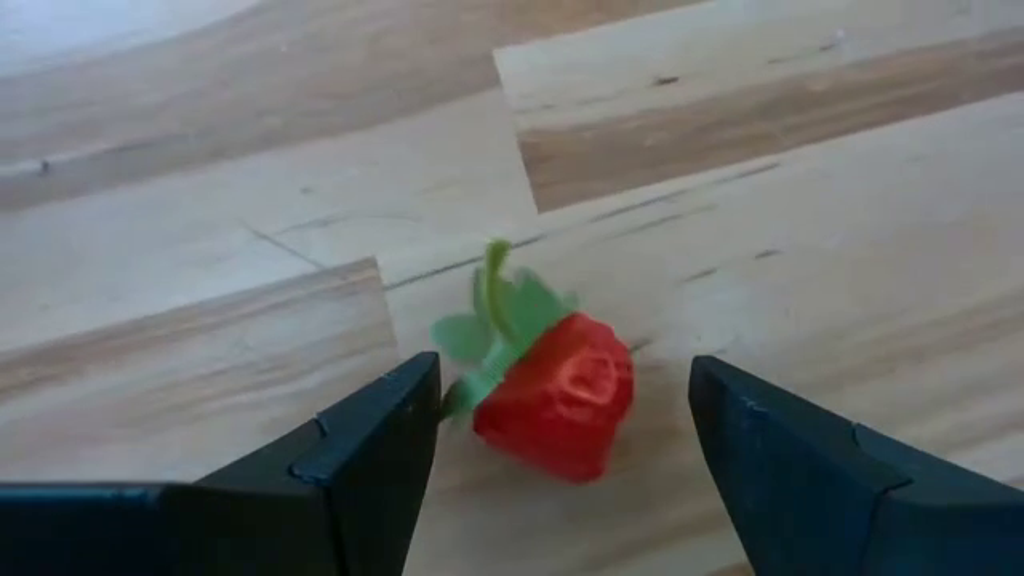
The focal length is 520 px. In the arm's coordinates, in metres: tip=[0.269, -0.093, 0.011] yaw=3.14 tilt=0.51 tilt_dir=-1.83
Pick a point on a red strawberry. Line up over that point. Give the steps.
Red strawberry: pixel (557, 392)
Spot straight below the gripper: (563, 382)
Offset right in the image ≈ -0.006 m
Offset up in the image ≈ -0.001 m
Image right, in the arm's axes = (cos(yaw), sin(yaw)) = (cos(3.14), sin(3.14)) = (-1.000, 0.002)
Image up, in the arm's axes = (-sin(yaw), cos(yaw)) = (-0.002, -1.000)
Move = offset right × image right + offset up × image up = -0.006 × (-1.000, 0.002) + (-0.001) × (-0.002, -1.000) = (0.006, 0.001) m
Target = tip + move = (0.269, -0.093) + (0.006, 0.001) = (0.275, -0.092) m
Length of the move = √(0.006² + 0.001²) = 0.006 m
Lined up to begin with (within 0.02 m)? 0.006 < 0.02, so yes
